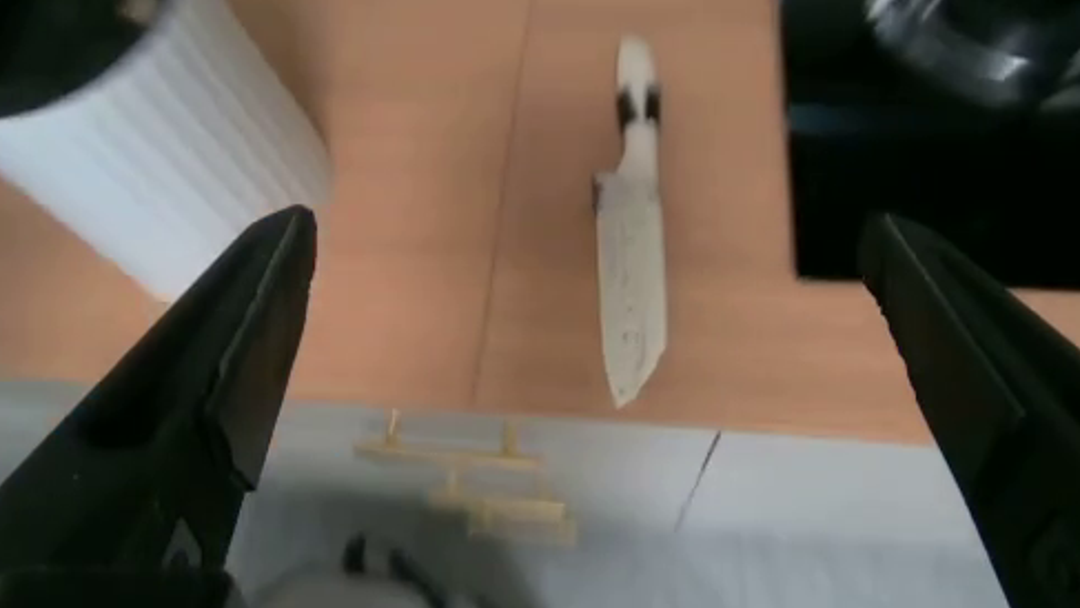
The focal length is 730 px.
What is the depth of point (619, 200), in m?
0.471
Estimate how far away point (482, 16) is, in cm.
57.2
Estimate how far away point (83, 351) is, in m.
0.480
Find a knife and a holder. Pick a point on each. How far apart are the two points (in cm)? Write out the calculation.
Knife: at (628, 260), depth ≈ 45.2 cm
Holder: at (100, 92), depth ≈ 32.7 cm
Offset across the image ≈ 26.6 cm
Depth offset = 45.2 - 32.7 = 12.5 cm
Total distance = sqrt(offset across the image^2 + depth offset^2) = sqrt(26.6^2 + 12.5^2) = 29.4 cm
